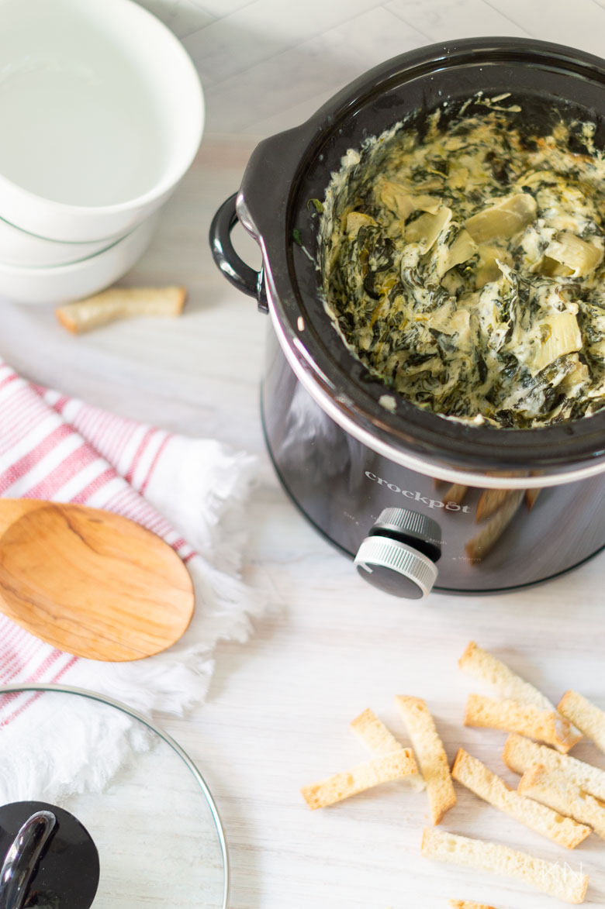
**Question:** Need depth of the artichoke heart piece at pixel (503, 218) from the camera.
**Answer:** 0.677 meters

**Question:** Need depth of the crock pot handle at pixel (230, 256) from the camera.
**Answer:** 0.670 meters

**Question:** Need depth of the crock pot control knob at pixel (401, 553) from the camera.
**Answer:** 0.655 meters

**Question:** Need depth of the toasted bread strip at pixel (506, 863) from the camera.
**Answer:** 0.693 meters

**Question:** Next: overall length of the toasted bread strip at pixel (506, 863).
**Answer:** 0.087 meters

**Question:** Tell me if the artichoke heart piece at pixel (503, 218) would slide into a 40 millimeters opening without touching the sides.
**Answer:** Yes

